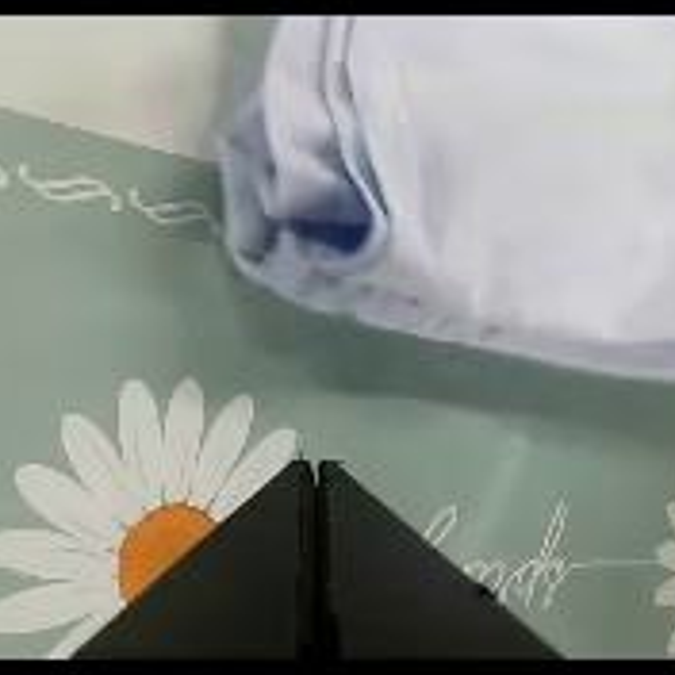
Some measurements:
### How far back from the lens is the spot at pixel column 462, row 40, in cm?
37.6 cm.

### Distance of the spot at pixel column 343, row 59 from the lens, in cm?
34.2 cm.

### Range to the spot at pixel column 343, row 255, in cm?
32.7 cm.

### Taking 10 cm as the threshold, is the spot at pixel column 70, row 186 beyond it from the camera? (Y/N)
Y.

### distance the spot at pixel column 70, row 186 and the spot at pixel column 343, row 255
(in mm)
96 mm.

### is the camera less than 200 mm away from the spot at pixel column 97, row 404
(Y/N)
N.

